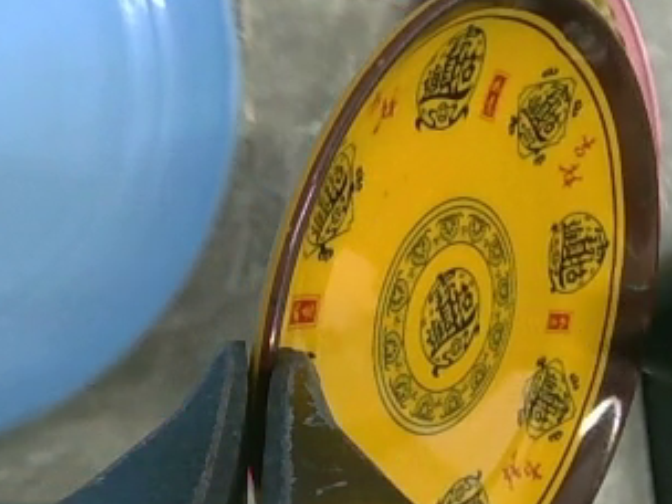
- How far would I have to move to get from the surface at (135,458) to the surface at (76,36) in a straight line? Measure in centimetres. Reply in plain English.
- A straight line from the surface at (135,458) to the surface at (76,36) would be 18.0 centimetres long.
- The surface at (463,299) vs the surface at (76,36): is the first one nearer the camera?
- yes
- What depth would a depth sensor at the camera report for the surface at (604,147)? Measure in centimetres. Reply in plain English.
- The surface at (604,147) is at a depth of 22.6 centimetres.
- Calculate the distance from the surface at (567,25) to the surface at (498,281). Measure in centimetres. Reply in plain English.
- From the surface at (567,25) to the surface at (498,281) it is 6.2 centimetres.
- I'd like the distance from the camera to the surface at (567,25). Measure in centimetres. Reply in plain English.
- The image puts the surface at (567,25) at a depth of 19.8 centimetres.
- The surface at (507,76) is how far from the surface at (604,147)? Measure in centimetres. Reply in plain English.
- The Euclidean distance from the surface at (604,147) to the surface at (507,76) measures 4.4 centimetres.
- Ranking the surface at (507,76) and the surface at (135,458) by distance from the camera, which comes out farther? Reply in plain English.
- Between the surface at (507,76) and the surface at (135,458), the more distant from the lens is the surface at (507,76).
